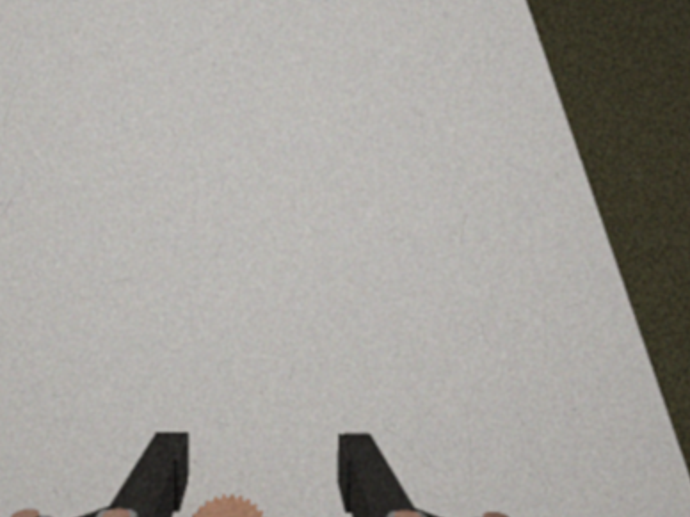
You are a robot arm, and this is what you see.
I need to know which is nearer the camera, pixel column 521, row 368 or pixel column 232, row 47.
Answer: pixel column 521, row 368
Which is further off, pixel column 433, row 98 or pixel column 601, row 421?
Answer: pixel column 433, row 98
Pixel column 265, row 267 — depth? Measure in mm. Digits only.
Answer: 327
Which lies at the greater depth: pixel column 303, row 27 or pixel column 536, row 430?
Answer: pixel column 303, row 27
